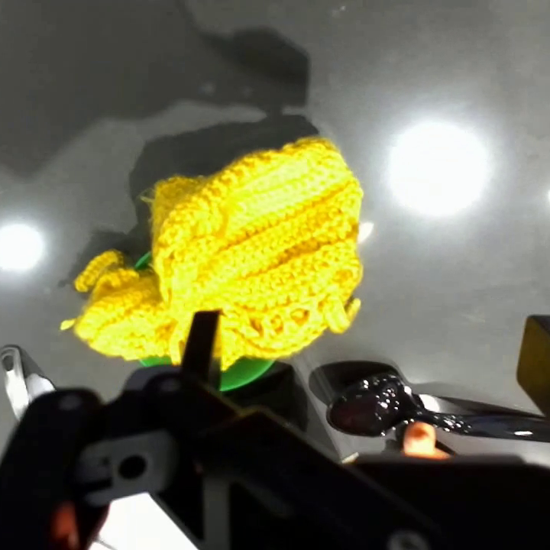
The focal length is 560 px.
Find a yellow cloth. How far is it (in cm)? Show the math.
Position in the image: (255, 224)
Opposite edges: (86, 305), (357, 229)
Apparent size = sqrt((357 - 86)^2 + (305 - 229)^2) = 281 px
Actual size: about 18.3 cm
Distance = focal length * actual size / apparent size = 560 * 18.3 / 281 = 36.5 cm
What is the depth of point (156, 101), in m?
0.39
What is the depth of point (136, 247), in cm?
42.8
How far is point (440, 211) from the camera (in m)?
0.41
